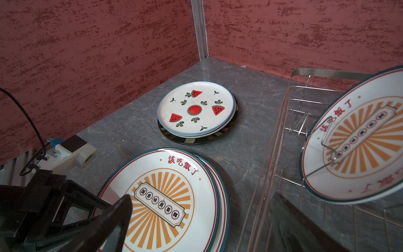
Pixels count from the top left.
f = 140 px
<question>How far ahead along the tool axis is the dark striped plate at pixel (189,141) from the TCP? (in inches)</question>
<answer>It's 8.3 in.</answer>
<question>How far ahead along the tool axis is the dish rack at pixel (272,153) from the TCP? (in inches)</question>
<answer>It's 6.7 in.</answer>
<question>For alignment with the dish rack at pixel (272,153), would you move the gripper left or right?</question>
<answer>It's right for the dish rack at pixel (272,153).</answer>
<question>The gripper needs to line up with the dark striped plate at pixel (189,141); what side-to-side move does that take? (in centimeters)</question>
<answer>1.8 cm to the left, more or less.</answer>
